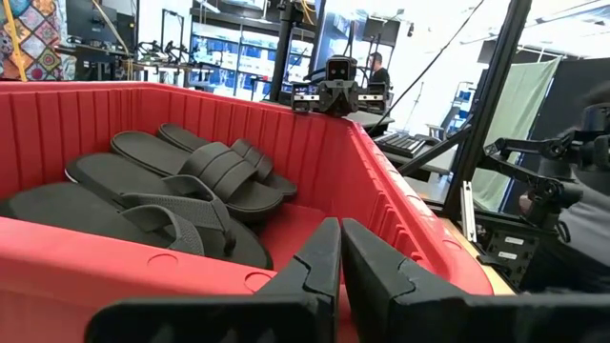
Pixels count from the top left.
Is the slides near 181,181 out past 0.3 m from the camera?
Yes

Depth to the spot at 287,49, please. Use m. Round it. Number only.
1.3

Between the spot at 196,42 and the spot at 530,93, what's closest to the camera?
spot at 530,93

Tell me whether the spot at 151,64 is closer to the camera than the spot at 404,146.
No

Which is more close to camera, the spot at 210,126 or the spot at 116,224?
spot at 116,224

